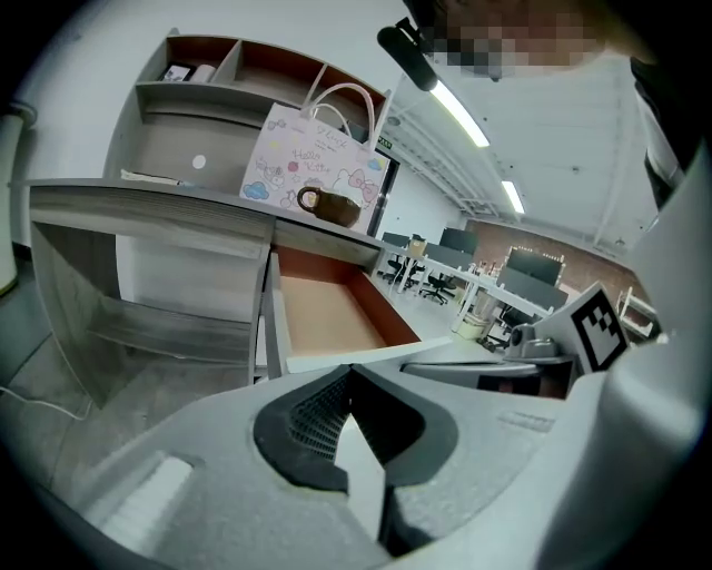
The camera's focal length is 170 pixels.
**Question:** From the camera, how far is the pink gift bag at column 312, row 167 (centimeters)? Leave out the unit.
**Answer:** 36

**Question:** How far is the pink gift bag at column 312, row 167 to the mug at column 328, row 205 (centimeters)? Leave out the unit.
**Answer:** 15

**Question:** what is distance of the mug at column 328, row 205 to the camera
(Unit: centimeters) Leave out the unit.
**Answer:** 30

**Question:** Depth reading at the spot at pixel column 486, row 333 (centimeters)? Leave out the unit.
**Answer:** 198

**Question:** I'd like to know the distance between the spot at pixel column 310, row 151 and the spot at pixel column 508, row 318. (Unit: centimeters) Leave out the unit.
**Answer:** 266

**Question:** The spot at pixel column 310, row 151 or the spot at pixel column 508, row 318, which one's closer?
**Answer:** spot at pixel column 310, row 151

